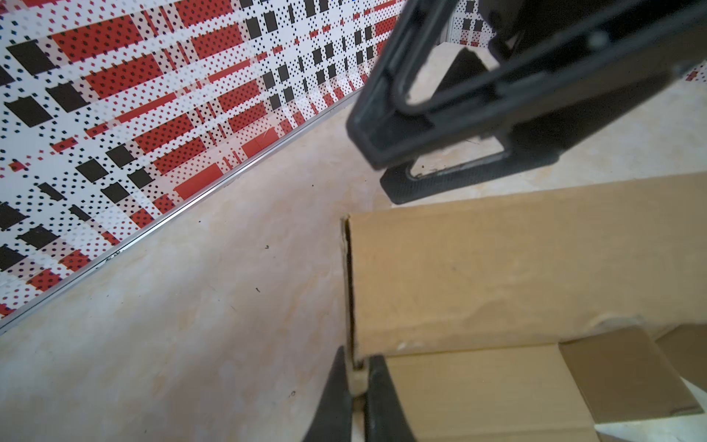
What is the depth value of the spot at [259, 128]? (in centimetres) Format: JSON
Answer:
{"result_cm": 43.1}
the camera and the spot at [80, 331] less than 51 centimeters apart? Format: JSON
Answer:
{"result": true}
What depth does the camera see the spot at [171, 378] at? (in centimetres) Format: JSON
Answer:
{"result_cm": 20.4}
